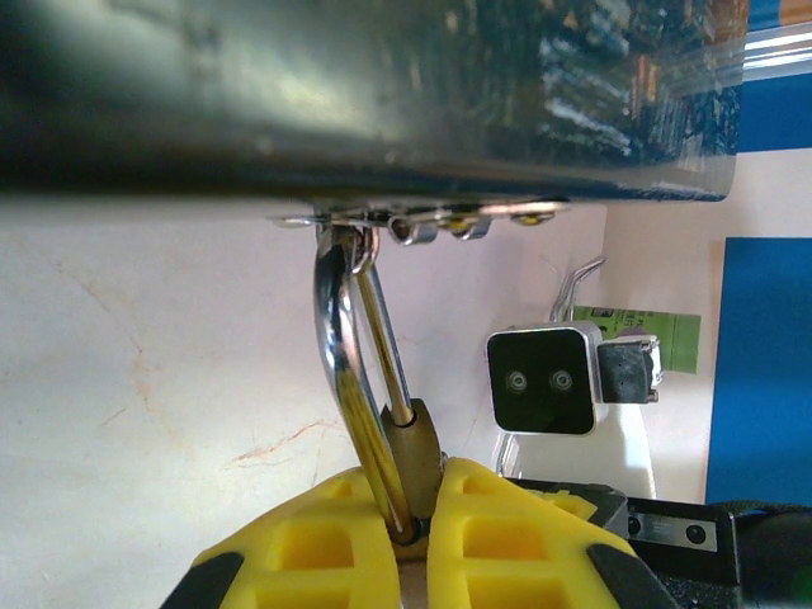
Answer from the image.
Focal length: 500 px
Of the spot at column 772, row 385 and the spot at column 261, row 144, the spot at column 772, row 385 is higher.
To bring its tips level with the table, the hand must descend 6.6 centimetres.
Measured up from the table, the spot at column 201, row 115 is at 8.2 centimetres.
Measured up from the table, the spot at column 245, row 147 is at 8.3 centimetres.
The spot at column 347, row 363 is 6.9 centimetres above the table.
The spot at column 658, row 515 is 10.2 centimetres above the table.
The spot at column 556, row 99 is 9.4 centimetres above the table.
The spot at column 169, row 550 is 0.0 centimetres above the table.
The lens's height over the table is 11.0 centimetres.
